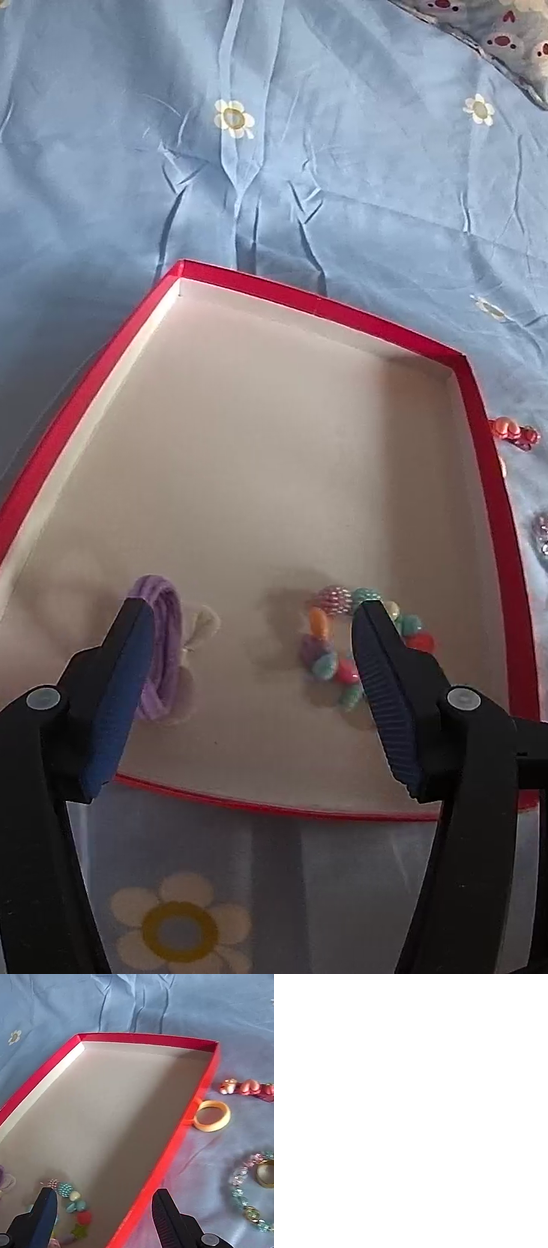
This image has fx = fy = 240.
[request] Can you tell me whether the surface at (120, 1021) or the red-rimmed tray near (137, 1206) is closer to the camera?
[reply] the red-rimmed tray near (137, 1206)
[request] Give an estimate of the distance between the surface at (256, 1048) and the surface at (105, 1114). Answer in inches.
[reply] 7.4 inches
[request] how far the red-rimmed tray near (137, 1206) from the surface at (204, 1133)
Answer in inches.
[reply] 3.6 inches
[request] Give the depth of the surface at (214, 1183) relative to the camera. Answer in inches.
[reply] 6.7 inches
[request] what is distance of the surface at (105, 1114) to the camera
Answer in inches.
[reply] 10.1 inches
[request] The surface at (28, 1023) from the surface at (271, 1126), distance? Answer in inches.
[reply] 22.3 inches
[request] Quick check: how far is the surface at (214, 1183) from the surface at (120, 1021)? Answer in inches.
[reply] 13.5 inches
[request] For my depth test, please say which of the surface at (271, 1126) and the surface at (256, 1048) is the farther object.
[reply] the surface at (256, 1048)
